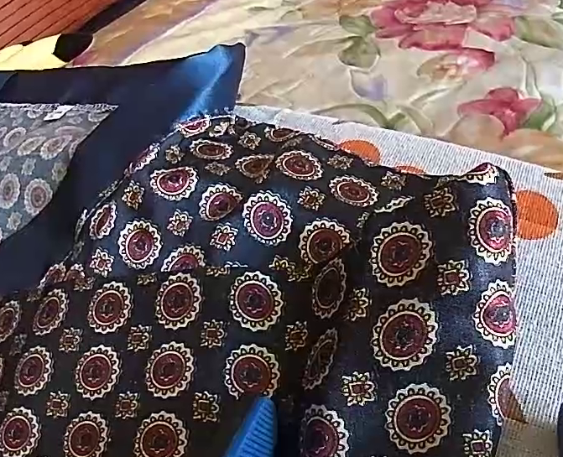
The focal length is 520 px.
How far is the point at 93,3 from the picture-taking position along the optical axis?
3.347 ft

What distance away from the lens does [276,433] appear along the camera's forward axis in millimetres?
113

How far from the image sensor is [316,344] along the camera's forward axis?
0.122 meters

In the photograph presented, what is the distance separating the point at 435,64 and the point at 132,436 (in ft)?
2.237

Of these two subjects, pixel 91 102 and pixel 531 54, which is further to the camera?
pixel 531 54

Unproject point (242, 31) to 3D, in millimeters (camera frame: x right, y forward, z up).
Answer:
(-81, 858, 338)

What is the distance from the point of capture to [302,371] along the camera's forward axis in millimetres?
121

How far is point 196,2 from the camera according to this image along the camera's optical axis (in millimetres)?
927

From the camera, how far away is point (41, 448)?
4.91 inches

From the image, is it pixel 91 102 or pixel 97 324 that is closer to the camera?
pixel 97 324

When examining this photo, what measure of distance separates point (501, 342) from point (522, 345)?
25 mm

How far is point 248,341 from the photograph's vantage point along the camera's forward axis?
129 millimetres

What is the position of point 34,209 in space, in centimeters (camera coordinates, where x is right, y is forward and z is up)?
(-9.8, 18.8, 0.9)

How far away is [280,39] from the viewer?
32.73 inches

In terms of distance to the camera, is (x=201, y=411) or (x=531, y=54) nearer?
(x=201, y=411)

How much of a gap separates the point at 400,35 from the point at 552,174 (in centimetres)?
68.2

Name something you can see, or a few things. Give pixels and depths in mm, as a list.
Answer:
- floral bedspread [463,34]: 741 mm

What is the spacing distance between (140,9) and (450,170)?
929 millimetres
